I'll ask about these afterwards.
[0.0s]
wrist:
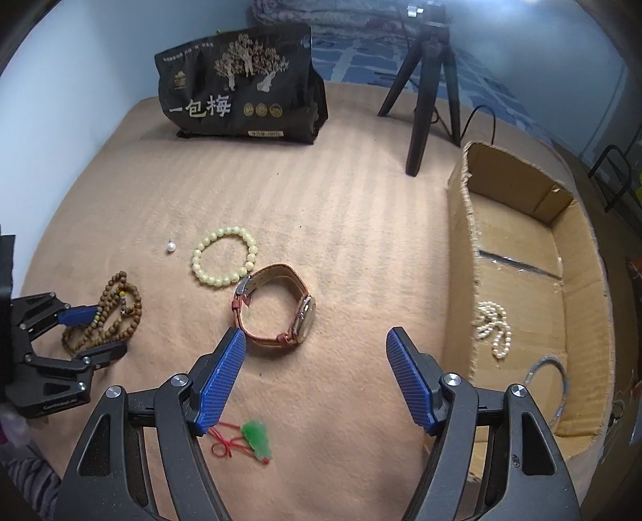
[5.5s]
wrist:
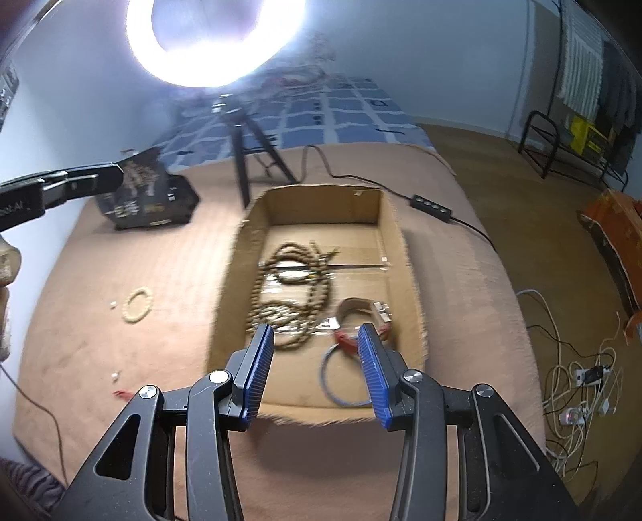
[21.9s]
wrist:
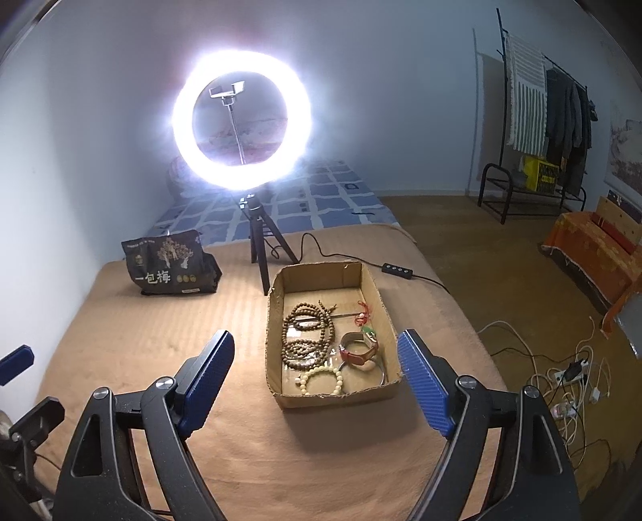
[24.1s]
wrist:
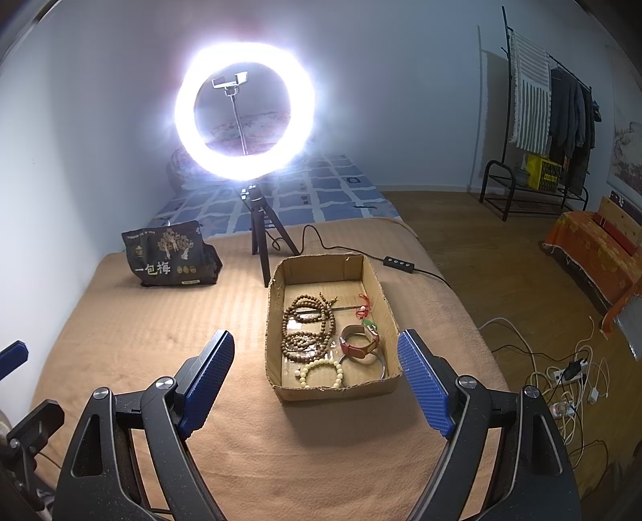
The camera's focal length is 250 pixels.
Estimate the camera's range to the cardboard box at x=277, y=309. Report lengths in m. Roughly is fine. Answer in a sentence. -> It's about 0.41 m away.
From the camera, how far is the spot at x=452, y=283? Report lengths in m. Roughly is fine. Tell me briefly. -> 0.95 m from the camera.
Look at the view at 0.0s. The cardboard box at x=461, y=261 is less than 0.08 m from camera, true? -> no
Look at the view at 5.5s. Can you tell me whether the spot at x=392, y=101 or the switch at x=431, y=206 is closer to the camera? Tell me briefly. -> The switch at x=431, y=206, by the look of it.
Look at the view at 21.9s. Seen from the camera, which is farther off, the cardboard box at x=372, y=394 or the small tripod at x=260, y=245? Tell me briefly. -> Looks like the small tripod.
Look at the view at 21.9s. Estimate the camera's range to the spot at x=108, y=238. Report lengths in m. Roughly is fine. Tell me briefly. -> Roughly 0.65 m.
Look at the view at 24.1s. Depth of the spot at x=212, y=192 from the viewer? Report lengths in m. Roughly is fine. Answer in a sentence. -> I'd say 1.07 m.
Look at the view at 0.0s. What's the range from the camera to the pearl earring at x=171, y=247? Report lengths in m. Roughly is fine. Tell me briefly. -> Roughly 0.21 m from the viewpoint.
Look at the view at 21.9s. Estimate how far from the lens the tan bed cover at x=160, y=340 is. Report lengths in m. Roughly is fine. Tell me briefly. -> About 0.41 m from the camera.
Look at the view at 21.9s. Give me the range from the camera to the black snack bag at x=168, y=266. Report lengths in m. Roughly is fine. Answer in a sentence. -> It's 0.49 m away.
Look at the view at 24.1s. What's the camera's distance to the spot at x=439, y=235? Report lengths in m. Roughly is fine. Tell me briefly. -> Around 1.27 m.
